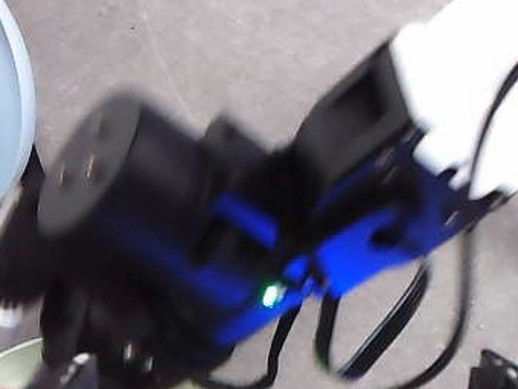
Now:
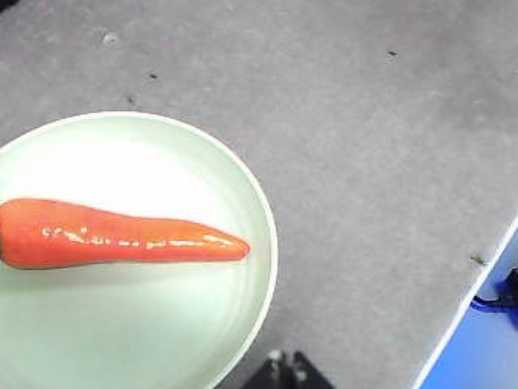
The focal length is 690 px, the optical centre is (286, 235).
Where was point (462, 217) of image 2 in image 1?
out of view
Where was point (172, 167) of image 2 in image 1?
hidden
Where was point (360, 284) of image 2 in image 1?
out of view
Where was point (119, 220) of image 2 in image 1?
out of view
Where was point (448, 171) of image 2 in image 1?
out of view
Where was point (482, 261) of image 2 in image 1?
out of view
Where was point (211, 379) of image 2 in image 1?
out of view
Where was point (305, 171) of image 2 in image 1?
out of view
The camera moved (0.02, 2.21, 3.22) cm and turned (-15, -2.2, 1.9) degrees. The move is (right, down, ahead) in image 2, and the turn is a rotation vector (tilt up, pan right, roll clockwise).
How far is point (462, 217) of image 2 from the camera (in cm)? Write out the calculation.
Same point in image 1: out of view, so can't triangulate
Estimated depth ≈ 41.8 cm
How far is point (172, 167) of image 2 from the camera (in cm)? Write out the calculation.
Same point in image 1: hidden, so can't triangulate
Estimated depth ≈ 43.1 cm
